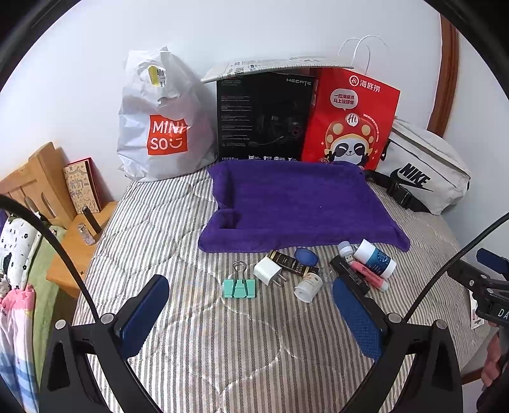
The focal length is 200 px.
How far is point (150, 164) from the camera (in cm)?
37.4
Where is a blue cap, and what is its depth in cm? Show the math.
Pixel: (305, 256)
Opposite edges: (294, 251), (318, 263)
Apparent size = sqrt((318 - 294)^2 + (263 - 251)^2) = 27 px
True size ≈ 3.8 cm
Depth = focal length * true size / apparent size = 200 * 3.8 / 27 = 28.1 cm
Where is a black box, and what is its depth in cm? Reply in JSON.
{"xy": [264, 118], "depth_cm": 39.1}
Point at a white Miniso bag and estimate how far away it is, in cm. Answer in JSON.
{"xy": [158, 126], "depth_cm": 32.2}
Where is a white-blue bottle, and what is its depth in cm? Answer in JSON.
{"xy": [375, 257], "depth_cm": 26.1}
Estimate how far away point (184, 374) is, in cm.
16.8
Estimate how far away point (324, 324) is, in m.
0.221
